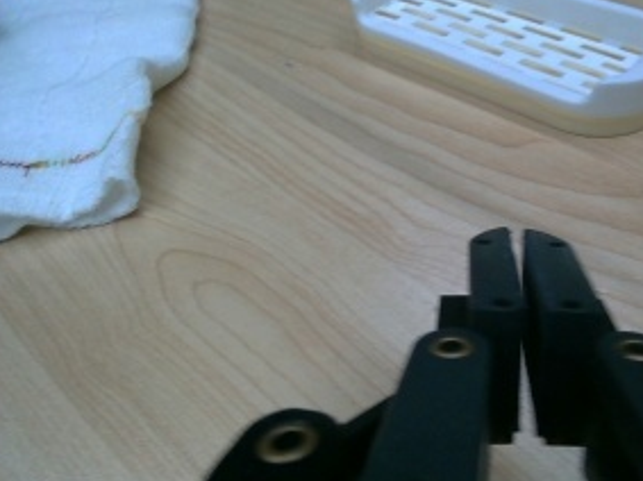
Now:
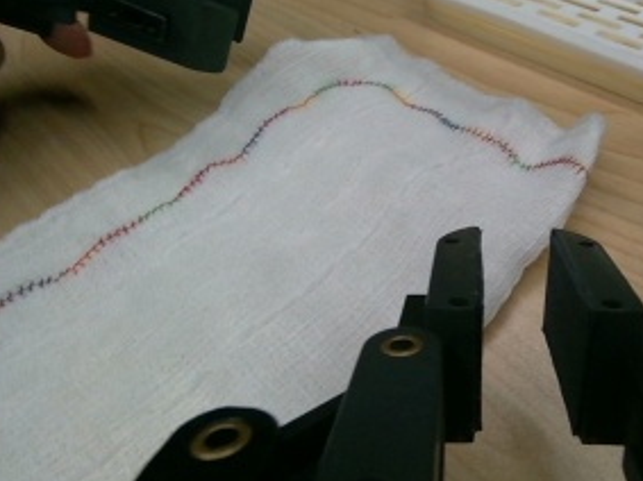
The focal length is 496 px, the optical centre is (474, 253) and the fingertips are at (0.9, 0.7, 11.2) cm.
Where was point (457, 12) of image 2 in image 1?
[387, 44]
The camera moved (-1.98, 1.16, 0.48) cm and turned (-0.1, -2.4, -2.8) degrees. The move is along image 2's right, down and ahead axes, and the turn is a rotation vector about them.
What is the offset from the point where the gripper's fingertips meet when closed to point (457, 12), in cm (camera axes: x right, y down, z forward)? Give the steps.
In image 1: (387, 44)
Lens distortion: small
Without the rotation = (387, 44) rotated by (0.1, 2.4, 2.8) degrees = (418, 41)
Disparity in x = 418 - 457 = -39 px
Pixels from centre = 418 - 474 = -56 px
Depth = (focal length * move right - pixels from centre * move ahead) / disparity = (496 * (-1.98) - (-56) * 0.48) / (-39) = (-982.08 - (-26.88)) / (-39) = -955.2 / (-39) = 24.5 cm
Right of the camera = (x - centre x) * depth / focal length = (457 - 474) * 24.5 / 496 = -0.8 cm
Down from the camera = (y - centre y) * depth / focal length = (12 - 253) * 24.5 / 496 = -11.9 cm
From the fingertips = (right, down, depth) - fingertips = (-0.8, -11.9, 24.5) - (0.9, 0.7, 11.2) = (-1.7, -12.6, 13.3) cm
Between the fingers? no
